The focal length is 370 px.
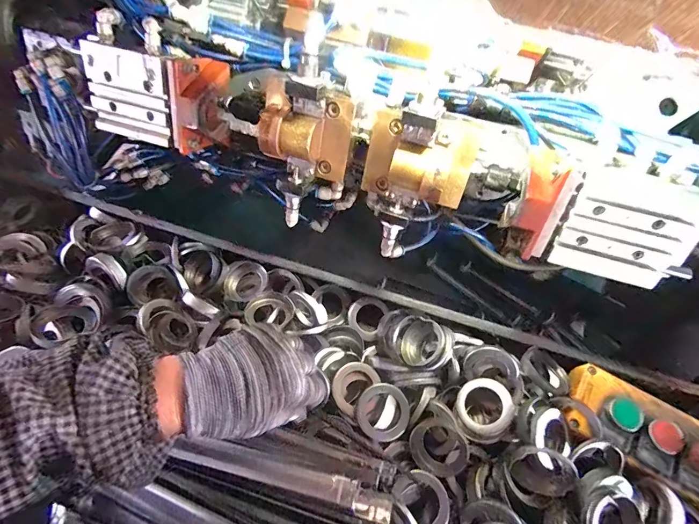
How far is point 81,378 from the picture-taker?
9.39 inches

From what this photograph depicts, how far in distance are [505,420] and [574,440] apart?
69 millimetres

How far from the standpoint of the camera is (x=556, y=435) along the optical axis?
0.365 metres

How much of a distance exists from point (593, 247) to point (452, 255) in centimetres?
53.6

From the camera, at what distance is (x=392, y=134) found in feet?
1.148

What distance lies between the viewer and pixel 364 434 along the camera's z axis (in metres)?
0.362

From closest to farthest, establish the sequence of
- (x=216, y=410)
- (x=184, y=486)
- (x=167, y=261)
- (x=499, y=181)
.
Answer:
(x=216, y=410)
(x=184, y=486)
(x=499, y=181)
(x=167, y=261)

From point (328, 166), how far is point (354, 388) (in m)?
0.236

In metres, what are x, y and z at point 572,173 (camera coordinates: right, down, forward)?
(0.174, -0.069, 0.292)

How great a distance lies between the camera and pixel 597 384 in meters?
0.376

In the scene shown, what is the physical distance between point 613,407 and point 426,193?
10.80 inches

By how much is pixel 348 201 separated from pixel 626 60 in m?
0.337

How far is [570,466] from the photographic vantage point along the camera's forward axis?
0.336 metres

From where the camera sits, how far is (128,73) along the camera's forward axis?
0.359 meters

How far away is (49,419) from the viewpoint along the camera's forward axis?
0.224 meters

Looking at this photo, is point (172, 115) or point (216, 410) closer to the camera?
point (216, 410)

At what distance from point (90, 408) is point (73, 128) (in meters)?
0.357

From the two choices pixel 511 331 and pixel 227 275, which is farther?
pixel 227 275

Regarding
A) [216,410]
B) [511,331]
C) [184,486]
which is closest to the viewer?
[216,410]

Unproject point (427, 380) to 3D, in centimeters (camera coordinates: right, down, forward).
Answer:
(7.9, 12.0, 38.0)

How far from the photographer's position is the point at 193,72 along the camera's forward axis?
35.8 cm

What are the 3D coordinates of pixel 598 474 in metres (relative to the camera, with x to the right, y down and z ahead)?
(0.226, 0.193, 0.340)

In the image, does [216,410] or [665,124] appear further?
[665,124]
